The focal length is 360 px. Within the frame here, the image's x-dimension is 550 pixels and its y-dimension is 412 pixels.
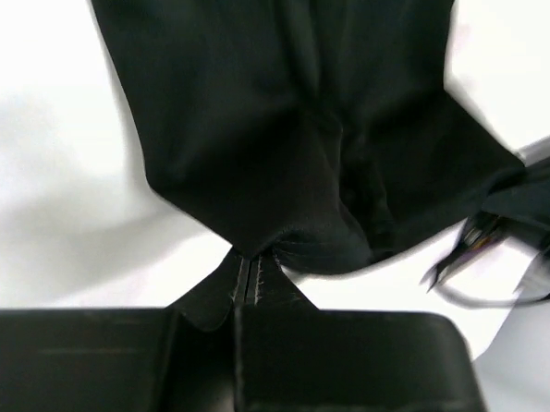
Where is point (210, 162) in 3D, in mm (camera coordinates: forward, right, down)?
(187, -33, -23)

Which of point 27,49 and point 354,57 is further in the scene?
point 354,57

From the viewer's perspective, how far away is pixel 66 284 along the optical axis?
0.591 ft

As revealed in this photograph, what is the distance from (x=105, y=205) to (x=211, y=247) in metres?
0.072

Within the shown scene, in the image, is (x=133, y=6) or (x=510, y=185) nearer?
(x=133, y=6)

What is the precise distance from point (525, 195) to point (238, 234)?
0.641ft

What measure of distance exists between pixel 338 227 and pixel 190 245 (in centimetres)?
8.8

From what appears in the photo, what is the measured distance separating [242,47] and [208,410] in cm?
16.0

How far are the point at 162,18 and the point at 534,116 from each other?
424 millimetres

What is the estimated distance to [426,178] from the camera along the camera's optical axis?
24.4 centimetres

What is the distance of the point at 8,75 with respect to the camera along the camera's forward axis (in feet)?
0.421

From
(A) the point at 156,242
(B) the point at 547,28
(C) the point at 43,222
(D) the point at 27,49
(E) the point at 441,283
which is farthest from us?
(E) the point at 441,283

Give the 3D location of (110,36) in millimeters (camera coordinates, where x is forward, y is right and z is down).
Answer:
(140, -65, -67)

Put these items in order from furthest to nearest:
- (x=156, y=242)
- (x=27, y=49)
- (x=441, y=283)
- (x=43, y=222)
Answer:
(x=441, y=283) → (x=156, y=242) → (x=43, y=222) → (x=27, y=49)

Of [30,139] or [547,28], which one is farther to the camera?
[547,28]

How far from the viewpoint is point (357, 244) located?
0.207m

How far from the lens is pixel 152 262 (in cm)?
20.5

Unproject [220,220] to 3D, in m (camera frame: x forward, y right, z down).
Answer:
(0.169, -0.025, 0.007)

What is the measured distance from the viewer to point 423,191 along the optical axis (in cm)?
24.0

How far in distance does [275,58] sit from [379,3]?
73mm

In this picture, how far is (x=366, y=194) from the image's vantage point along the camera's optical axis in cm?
23.7

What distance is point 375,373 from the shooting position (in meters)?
0.030

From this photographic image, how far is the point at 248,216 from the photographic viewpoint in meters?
0.166
